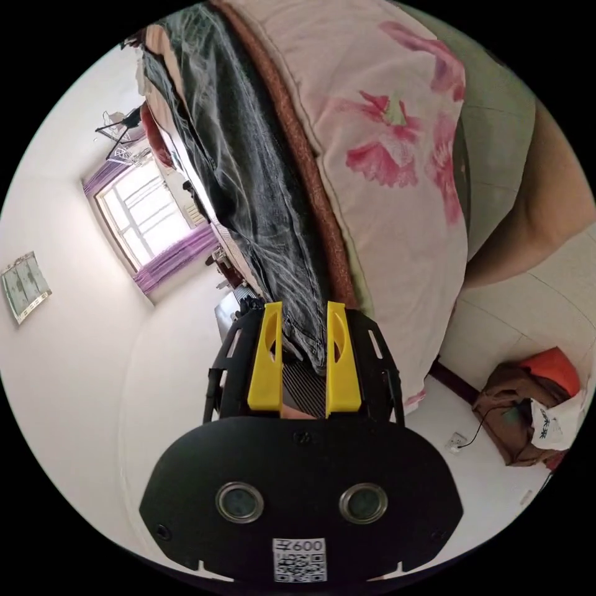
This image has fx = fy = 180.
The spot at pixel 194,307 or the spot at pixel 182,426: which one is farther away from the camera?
The spot at pixel 194,307.
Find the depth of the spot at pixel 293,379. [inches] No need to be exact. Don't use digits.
Fifty-one inches.
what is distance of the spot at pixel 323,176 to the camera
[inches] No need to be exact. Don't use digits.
Five inches.
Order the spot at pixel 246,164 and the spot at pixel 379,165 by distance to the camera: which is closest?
The spot at pixel 379,165.
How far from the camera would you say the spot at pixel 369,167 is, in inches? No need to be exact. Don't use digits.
Five inches.
